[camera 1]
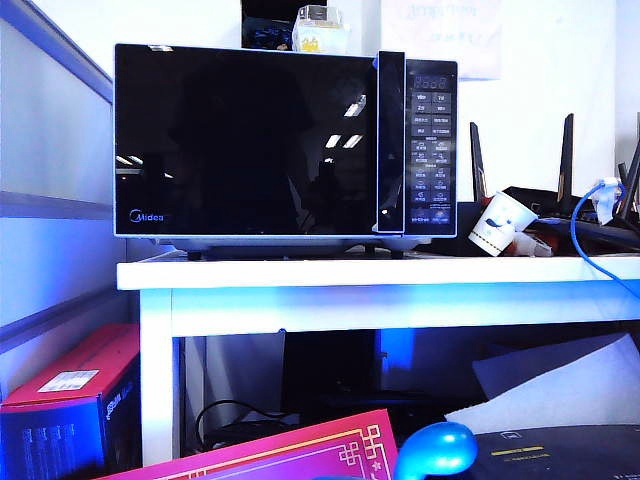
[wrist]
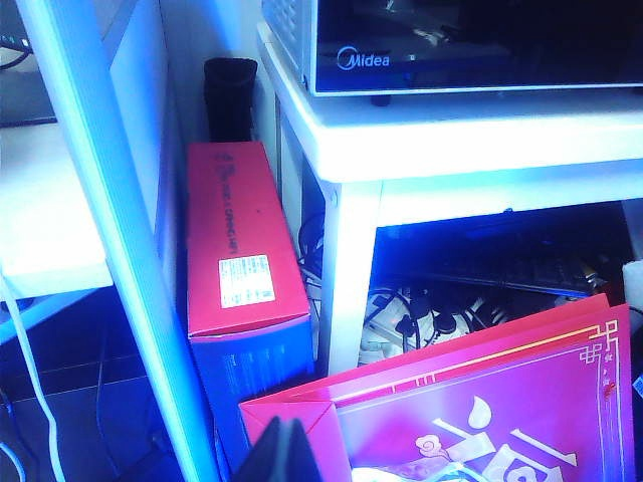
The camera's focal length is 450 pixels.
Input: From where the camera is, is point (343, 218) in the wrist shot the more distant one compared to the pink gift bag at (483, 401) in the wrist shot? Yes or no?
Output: no
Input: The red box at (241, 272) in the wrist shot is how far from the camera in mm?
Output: approximately 453 millimeters
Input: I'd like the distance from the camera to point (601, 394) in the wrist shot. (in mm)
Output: approximately 490 millimeters
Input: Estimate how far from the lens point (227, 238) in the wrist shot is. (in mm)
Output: approximately 495 millimeters
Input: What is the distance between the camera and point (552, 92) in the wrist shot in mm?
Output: approximately 428 millimeters
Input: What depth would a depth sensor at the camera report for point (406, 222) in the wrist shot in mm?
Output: approximately 427 millimeters
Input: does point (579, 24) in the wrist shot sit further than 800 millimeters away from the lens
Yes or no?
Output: no
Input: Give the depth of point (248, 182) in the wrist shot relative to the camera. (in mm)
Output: approximately 589 millimeters
